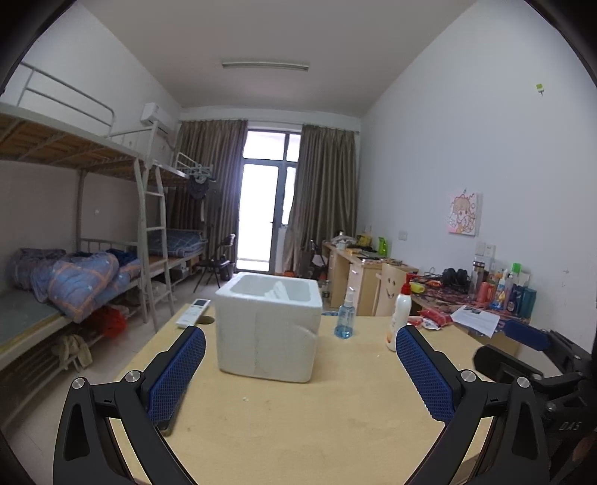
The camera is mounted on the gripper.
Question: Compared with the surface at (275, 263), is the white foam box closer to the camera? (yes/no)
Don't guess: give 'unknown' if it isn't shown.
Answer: yes

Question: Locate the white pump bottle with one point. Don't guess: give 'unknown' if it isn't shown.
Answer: (399, 317)

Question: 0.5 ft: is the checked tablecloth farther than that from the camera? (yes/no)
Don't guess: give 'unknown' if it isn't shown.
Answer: unknown

